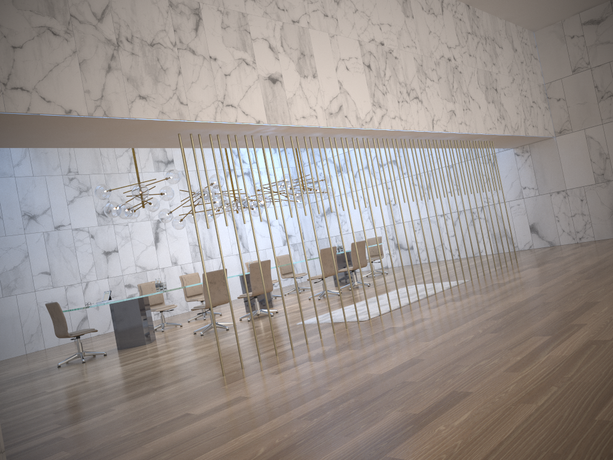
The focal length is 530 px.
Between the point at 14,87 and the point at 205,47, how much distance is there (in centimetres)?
196

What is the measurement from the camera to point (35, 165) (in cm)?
1176

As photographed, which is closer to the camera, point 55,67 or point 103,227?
point 55,67

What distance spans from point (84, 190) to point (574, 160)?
37.2ft

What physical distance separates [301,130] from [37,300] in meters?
7.96

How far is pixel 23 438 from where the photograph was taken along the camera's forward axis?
4.35 m

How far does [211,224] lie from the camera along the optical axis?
48.7ft

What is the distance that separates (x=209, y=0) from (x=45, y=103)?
7.23 ft

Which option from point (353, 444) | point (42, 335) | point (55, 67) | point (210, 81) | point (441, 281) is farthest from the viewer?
point (42, 335)

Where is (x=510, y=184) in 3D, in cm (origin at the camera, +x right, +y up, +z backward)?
(504, 113, -1313)

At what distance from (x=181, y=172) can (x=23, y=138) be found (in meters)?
9.83

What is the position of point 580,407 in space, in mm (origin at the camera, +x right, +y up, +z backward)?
(1439, -933, -2790)

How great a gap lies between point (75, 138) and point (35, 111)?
0.88 m

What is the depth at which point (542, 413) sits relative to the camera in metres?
2.81

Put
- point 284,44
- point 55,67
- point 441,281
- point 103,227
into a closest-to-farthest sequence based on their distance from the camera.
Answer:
1. point 55,67
2. point 284,44
3. point 441,281
4. point 103,227

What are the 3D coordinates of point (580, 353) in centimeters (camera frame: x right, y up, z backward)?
(193, -87, -374)

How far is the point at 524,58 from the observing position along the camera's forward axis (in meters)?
11.7

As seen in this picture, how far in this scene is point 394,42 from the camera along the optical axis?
26.1 feet

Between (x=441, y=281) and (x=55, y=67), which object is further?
(x=441, y=281)

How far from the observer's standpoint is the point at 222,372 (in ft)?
17.2

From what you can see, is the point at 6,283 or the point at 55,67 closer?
the point at 55,67

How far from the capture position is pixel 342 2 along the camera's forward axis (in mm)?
7165

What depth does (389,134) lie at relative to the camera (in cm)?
787
